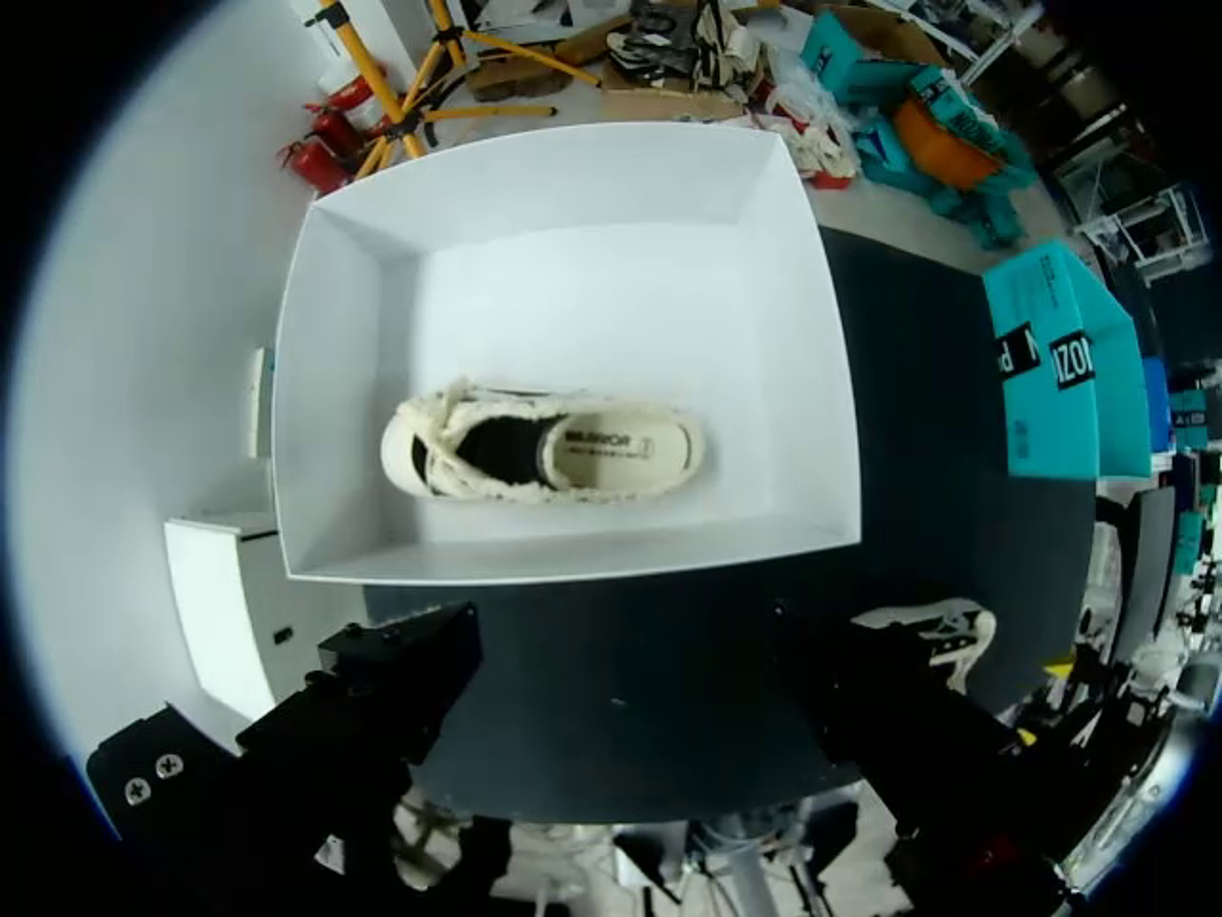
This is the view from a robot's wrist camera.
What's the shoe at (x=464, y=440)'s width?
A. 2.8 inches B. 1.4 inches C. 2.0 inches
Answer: A
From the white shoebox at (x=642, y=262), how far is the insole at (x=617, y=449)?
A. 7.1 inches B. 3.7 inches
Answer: A
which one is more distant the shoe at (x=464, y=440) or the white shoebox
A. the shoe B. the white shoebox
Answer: B
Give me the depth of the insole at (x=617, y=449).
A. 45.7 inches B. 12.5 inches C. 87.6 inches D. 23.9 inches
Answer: B
